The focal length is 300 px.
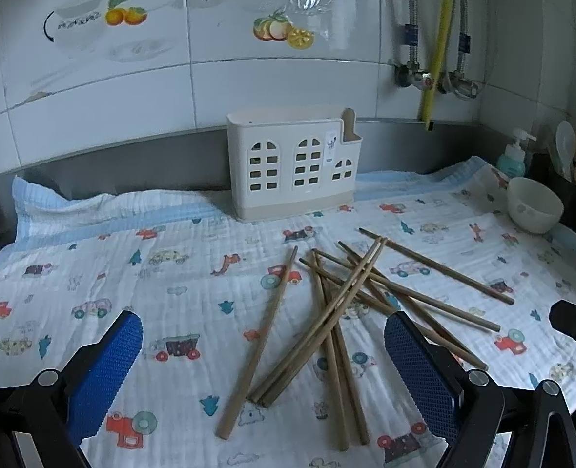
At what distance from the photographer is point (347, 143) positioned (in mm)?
408

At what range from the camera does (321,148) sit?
392 mm

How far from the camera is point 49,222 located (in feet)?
1.242

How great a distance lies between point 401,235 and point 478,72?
496mm

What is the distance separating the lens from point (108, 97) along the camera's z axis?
36.5 centimetres

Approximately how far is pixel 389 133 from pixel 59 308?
0.592 metres

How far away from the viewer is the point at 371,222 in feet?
1.412

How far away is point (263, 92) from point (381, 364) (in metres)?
0.416

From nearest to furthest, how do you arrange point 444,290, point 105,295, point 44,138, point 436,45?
point 105,295
point 444,290
point 44,138
point 436,45

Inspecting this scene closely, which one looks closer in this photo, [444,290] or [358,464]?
[358,464]

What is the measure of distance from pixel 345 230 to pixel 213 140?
0.241m

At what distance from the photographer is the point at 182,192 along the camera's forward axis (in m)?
0.445

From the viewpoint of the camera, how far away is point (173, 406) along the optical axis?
0.656 feet

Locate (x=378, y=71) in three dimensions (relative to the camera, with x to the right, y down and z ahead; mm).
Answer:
(171, -295, 477)

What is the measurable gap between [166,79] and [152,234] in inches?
9.26

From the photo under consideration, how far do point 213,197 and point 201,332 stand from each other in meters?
0.247

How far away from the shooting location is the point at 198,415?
0.645 ft

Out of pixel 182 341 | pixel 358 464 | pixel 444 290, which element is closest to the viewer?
pixel 358 464

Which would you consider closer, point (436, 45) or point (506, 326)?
point (506, 326)

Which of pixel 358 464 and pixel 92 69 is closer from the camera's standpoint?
pixel 358 464

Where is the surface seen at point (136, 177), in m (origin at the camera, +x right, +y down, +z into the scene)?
(-0.240, -0.090, 0.430)

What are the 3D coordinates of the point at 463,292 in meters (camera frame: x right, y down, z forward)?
(0.211, 0.070, 0.311)

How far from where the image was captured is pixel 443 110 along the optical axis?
55.7 cm
